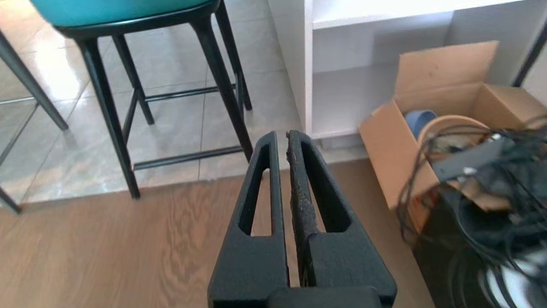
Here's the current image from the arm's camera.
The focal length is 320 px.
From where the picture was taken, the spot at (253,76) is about 141.1 centimeters away.
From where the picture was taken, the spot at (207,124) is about 120.5 centimeters away.
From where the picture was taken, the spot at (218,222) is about 89.9 centimeters away.
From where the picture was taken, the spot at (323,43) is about 111.1 centimeters away.
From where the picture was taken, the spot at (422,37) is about 112.3 centimeters away.
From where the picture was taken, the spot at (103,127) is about 125.2 centimeters away.
